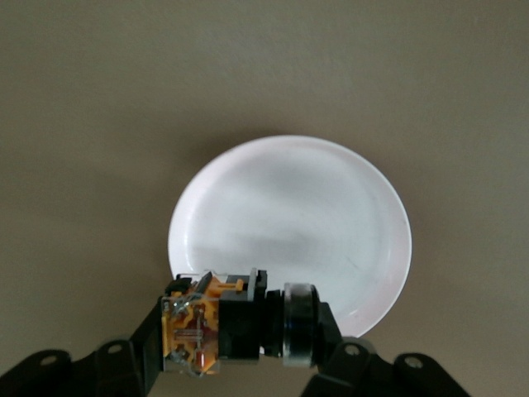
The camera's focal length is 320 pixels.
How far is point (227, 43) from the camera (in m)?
0.22
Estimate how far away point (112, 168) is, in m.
0.25
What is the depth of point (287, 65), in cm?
22.4
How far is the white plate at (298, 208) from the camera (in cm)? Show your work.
Actual size ≈ 17.6 cm
Edges: (188, 186), (409, 263)
Size in pixels = √((409 - 188)² + (263 - 186)²) = 234 px
Depth = focal length × actual size / size in pixels = 320 × 17.6 / 234 = 24.1 cm
